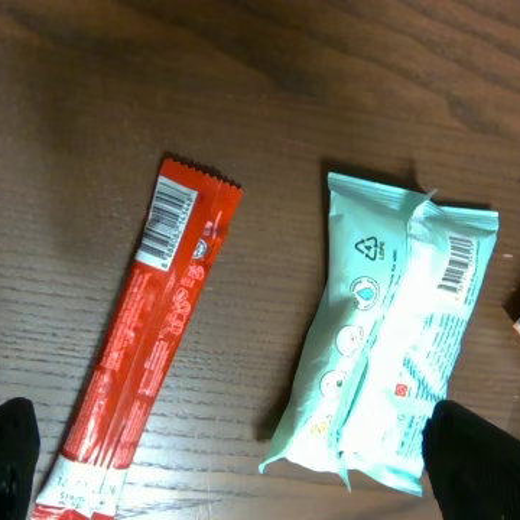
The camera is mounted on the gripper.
| sideways alignment to the red stick pack @ (192, 207) | left 0.5 in |
| the pale green pack @ (412, 247) forward distance from tips along the gripper's pointing direction | 3.8 in |
| gripper line to the red stick pack @ (192, 207), vertical (wrist cam) | up 0.5 in |
| the red stick pack @ (192, 207) distance from viewpoint | 7.1 in |
| sideways offset of the pale green pack @ (412, 247) from fingertips | right 2.9 in |
